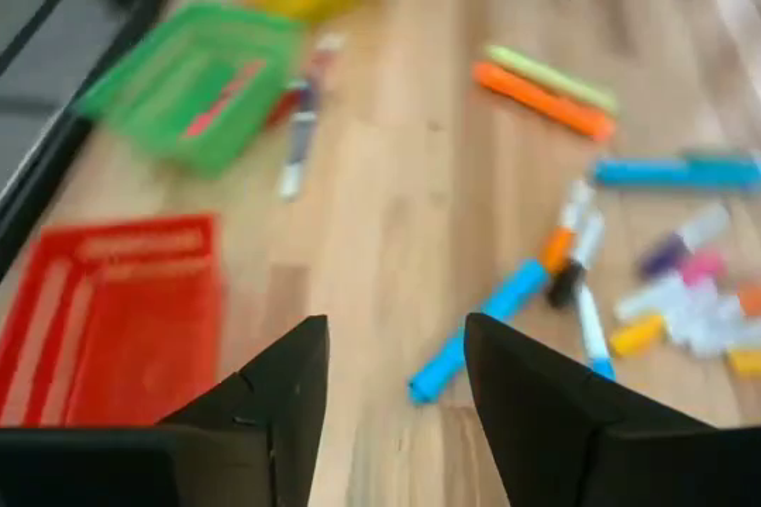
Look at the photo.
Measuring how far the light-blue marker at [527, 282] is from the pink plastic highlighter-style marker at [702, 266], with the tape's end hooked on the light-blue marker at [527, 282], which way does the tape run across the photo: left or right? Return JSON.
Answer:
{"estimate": "right"}
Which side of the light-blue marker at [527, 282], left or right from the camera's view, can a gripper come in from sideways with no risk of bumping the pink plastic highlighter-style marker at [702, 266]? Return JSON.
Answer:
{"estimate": "left"}
